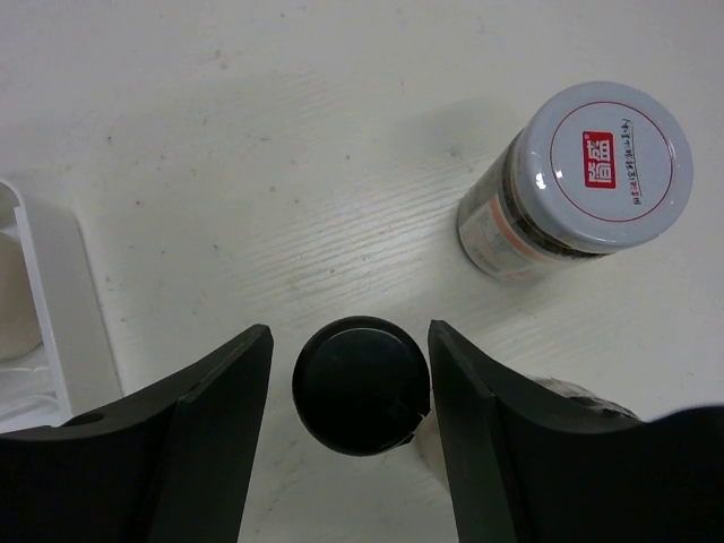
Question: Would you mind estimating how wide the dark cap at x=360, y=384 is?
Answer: 3.9 centimetres

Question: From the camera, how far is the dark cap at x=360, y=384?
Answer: 12.7 centimetres

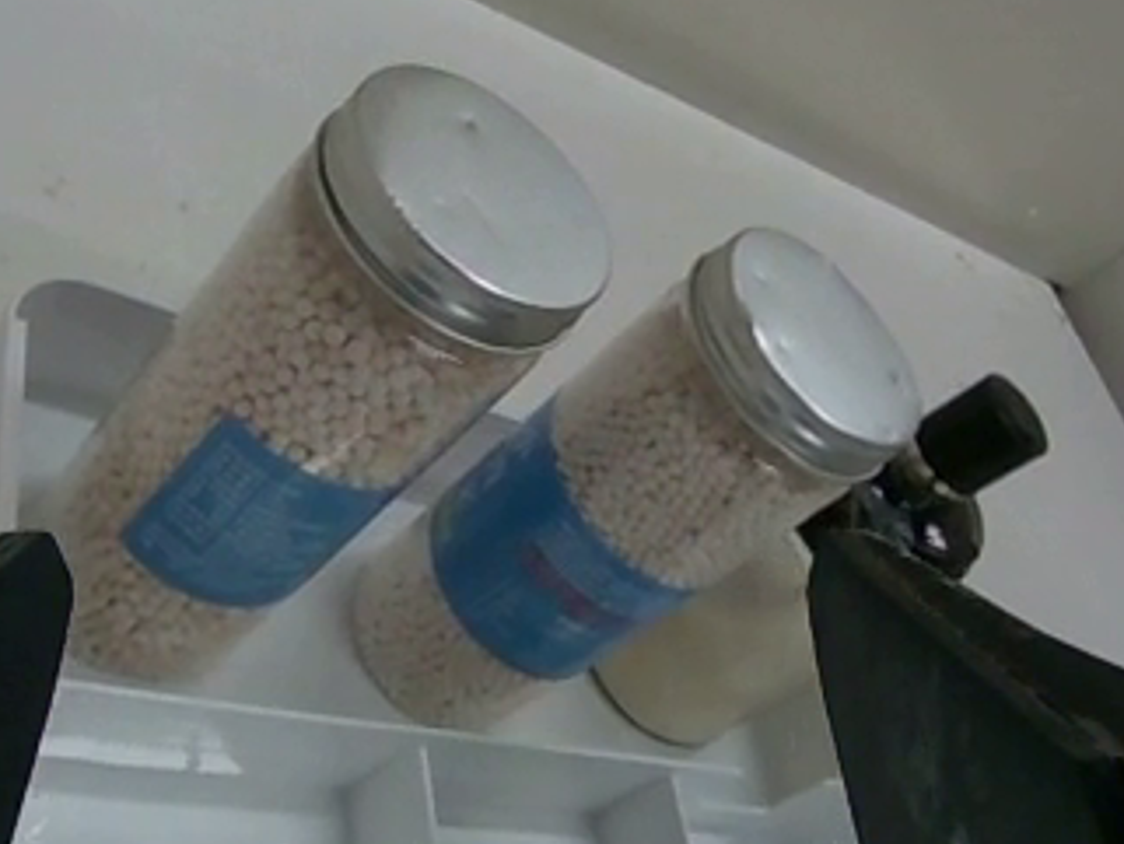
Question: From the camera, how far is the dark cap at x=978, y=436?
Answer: 34.5 centimetres

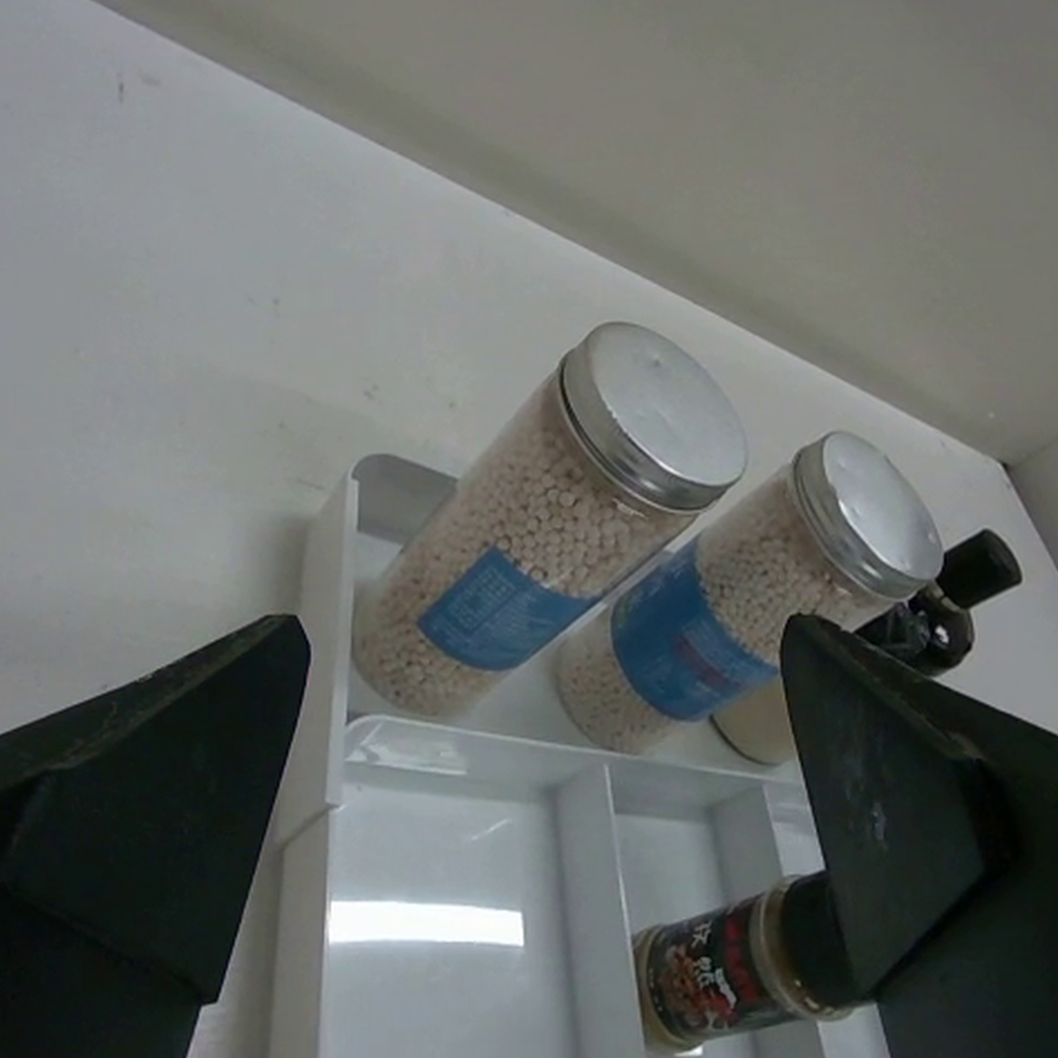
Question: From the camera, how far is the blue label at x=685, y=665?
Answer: 31.5 centimetres

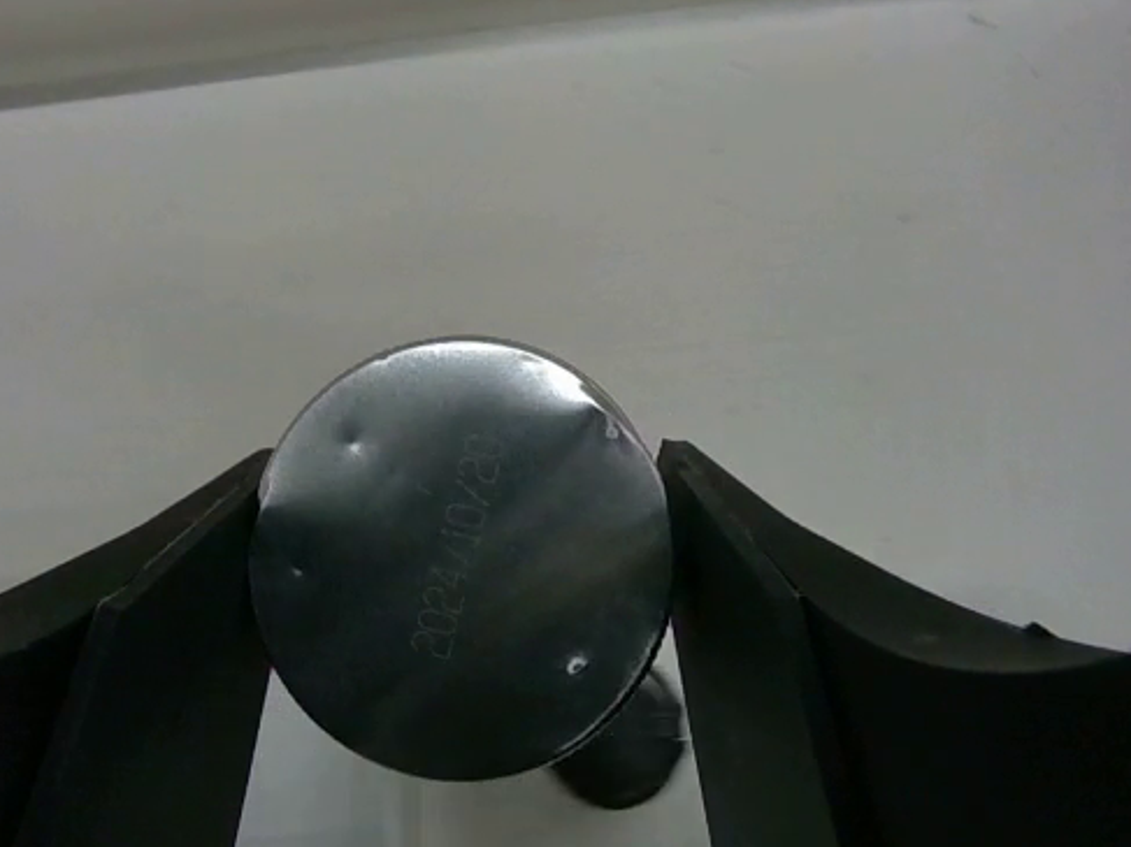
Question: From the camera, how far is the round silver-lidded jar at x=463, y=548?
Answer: 11.6 centimetres

